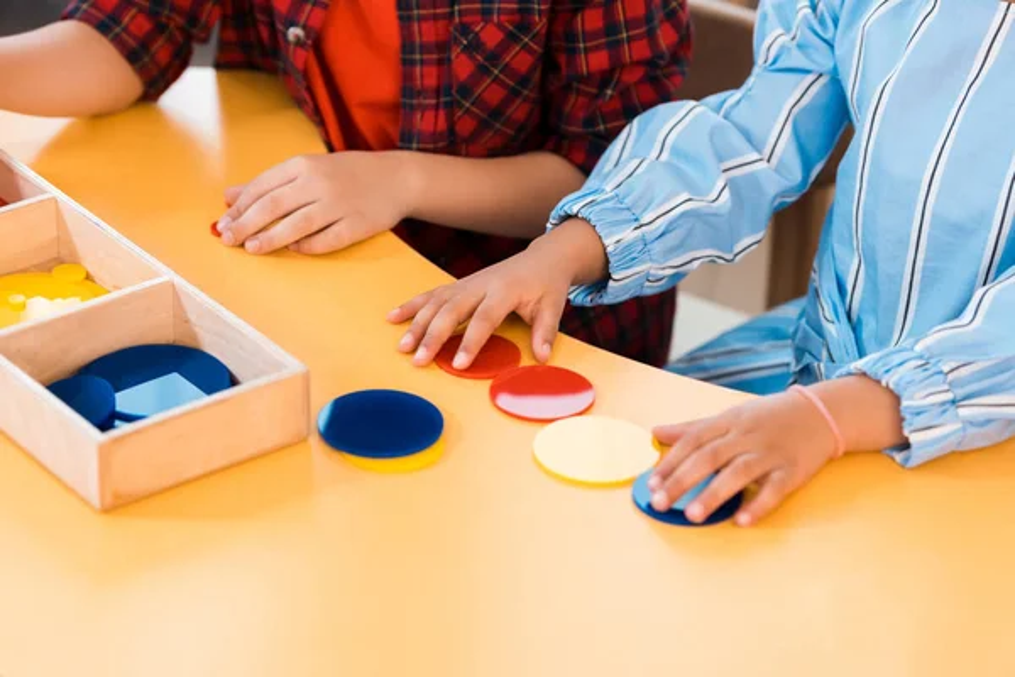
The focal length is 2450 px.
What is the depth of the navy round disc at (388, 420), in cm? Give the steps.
Edge pixels: (317, 424), (444, 424)
Physical span ≈ 7.3 cm
Span in the image = 444 - 317 = 127 px
Depth = focal length * physical span / span in the image = 2450 * 7.3 / 127 = 140.8 cm
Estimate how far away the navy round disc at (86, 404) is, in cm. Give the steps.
Edge pixels: (55, 381), (113, 426)
Physical span ≈ 4.1 cm
Span in the image = sqrt((113 - 55)^2 + (426 - 381)^2) = 73 px
Depth = focal length * physical span / span in the image = 2450 * 4.1 / 73 = 137.6 cm
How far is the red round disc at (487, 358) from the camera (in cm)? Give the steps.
Edge pixels: (434, 358), (520, 359)
Physical span ≈ 5.2 cm
Span in the image = sqrt((520 - 434)^2 + (359 - 358)^2) = 86 px
Depth = focal length * physical span / span in the image = 2450 * 5.2 / 86 = 148.1 cm
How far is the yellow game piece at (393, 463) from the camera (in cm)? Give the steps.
Edge pixels: (341, 457), (443, 442)
Physical span ≈ 5.8 cm
Span in the image = sqrt((443 - 341)^2 + (457 - 442)^2) = 103 px
Depth = focal length * physical span / span in the image = 2450 * 5.8 / 103 = 138.0 cm
